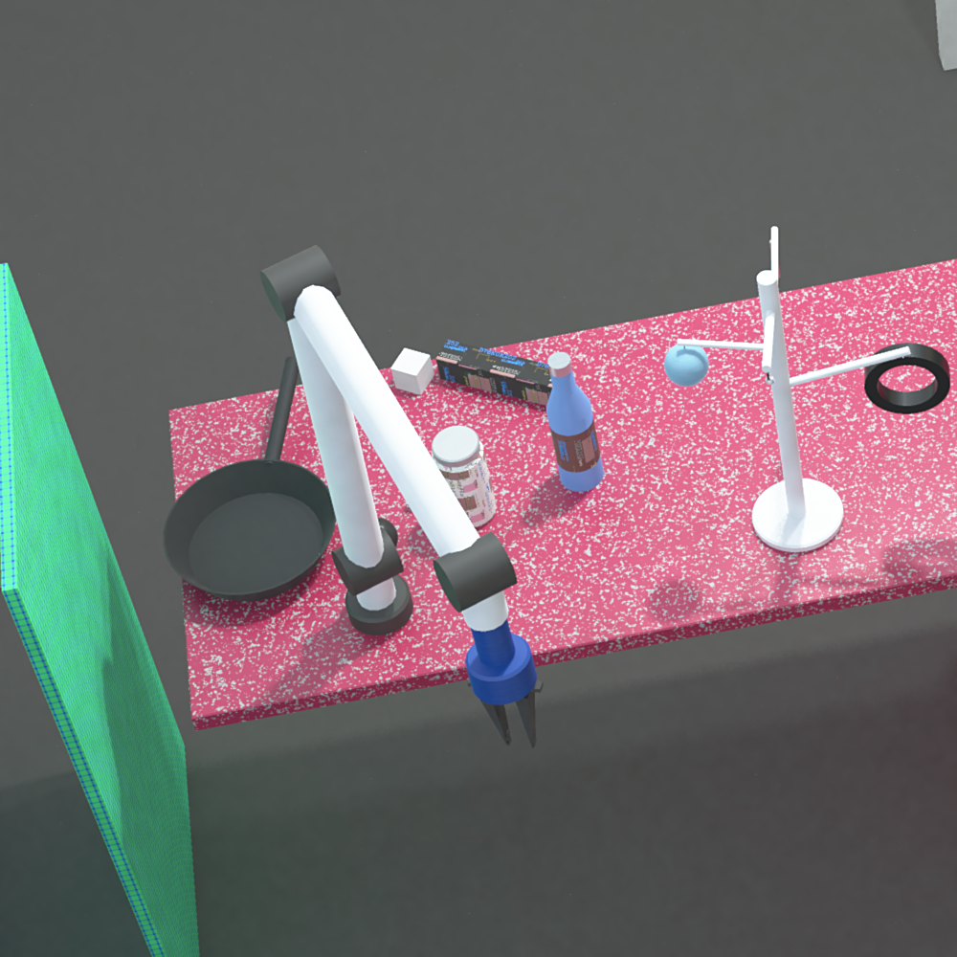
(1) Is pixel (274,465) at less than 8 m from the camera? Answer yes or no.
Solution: Yes.
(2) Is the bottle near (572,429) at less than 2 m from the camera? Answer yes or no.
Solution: No.
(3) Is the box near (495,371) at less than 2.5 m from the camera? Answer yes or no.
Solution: No.
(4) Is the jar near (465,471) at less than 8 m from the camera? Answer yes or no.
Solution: Yes.
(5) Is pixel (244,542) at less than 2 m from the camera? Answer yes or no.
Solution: No.
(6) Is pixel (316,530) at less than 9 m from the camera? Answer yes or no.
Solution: Yes.
